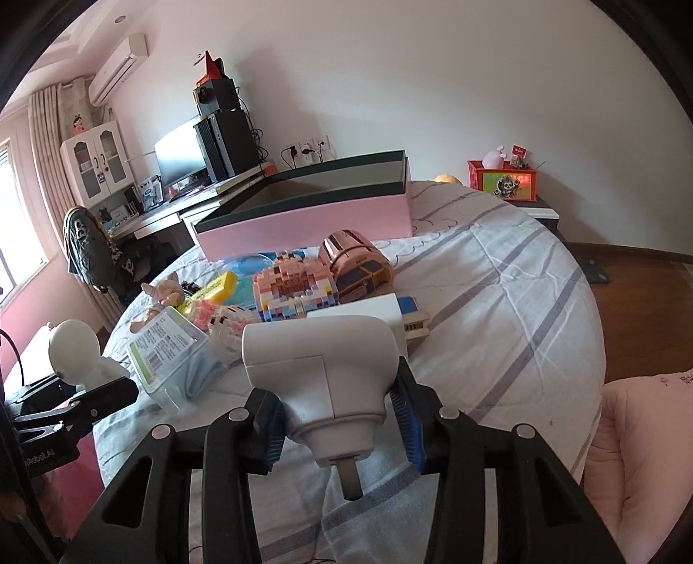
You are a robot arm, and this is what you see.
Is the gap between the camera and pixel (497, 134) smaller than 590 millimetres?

no

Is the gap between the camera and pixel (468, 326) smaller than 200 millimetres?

yes

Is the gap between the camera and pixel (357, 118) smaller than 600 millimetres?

no

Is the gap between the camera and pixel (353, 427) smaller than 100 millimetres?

yes

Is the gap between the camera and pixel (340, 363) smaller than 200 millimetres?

yes

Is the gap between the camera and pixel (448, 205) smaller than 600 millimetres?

yes

